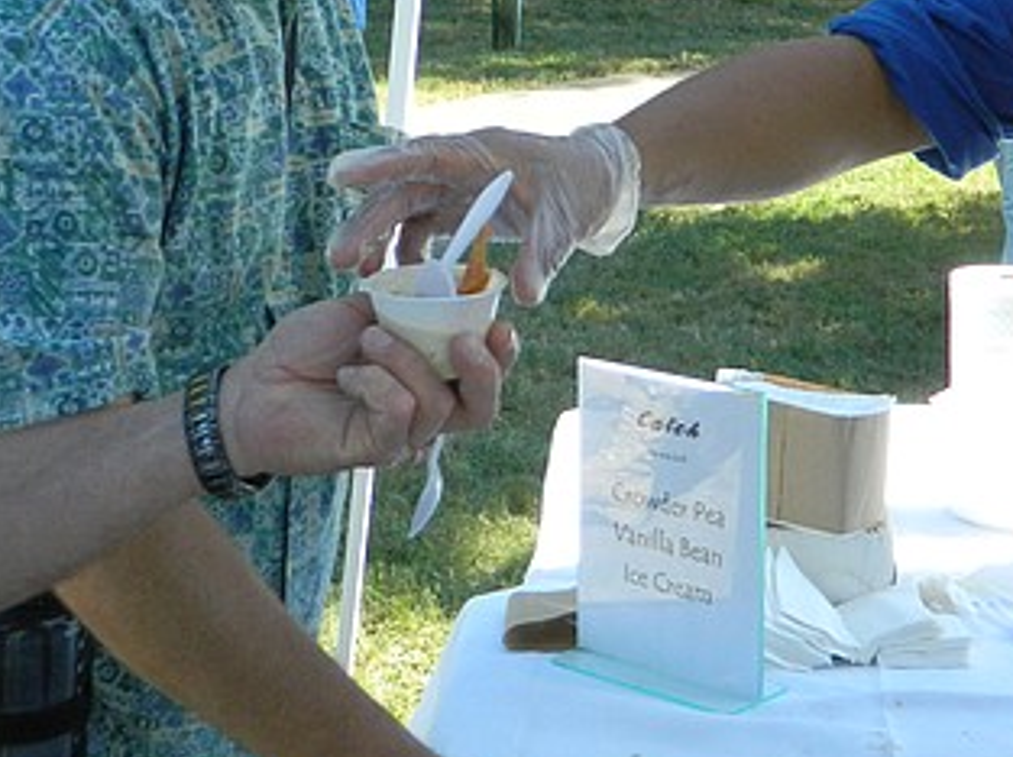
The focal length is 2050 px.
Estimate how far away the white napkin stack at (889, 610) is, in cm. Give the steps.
Edges: (765, 625), (971, 639)
Physical size ≈ 25.6 cm
Size in pixels = √((971 − 765)² + (639 − 625)²) = 206 px
Depth = focal length × physical size / size in pixels = 2050 × 25.6 / 206 = 254.8 cm
